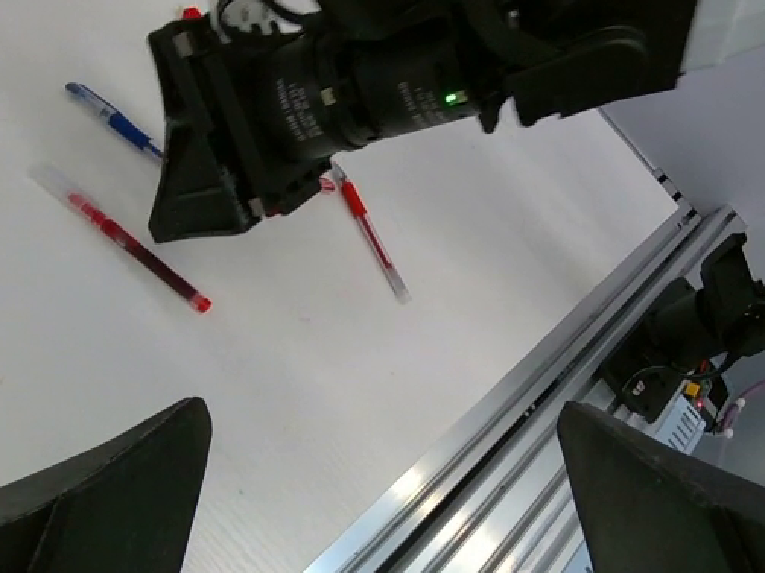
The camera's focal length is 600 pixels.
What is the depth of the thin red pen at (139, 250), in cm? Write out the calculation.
True size ≈ 14.4 cm
Edges: (36, 167), (210, 307)
Apparent size = sqrt((210 - 36)^2 + (307 - 167)^2) = 223 px
Depth = focal length * true size / apparent size = 600 * 14.4 / 223 = 38.7 cm
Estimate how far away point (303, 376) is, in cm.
40.9
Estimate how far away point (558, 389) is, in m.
0.515
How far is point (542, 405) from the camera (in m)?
0.502
